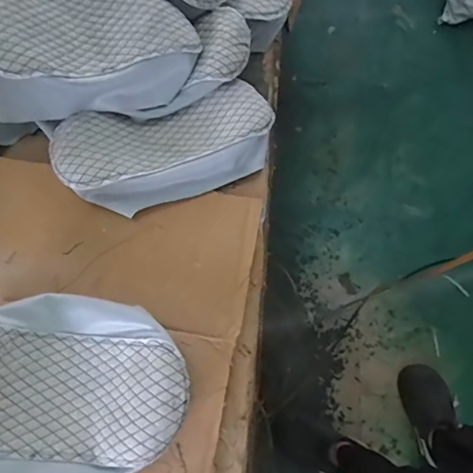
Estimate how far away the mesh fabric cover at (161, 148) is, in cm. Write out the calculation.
Opposite edges: (52, 168), (274, 121)
Actual size: about 33.0 cm
Size in pixels = sqrt((274 - 52)^2 + (168 - 121)^2) = 227 px
Focal length: about 480 px
Distance from the camera = focal length * actual size / size in pixels = 480 * 33.0 / 227 = 69.8 cm
